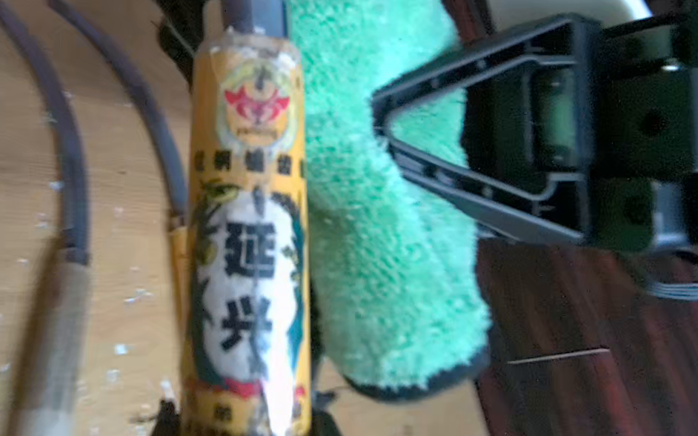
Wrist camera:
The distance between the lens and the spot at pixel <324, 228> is 0.126 m.
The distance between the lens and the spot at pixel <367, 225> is 0.123 m.
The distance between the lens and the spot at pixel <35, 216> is 0.234 m.
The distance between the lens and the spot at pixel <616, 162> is 0.169 m.
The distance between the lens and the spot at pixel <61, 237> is 0.244 m.
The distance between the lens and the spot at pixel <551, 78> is 0.166 m.
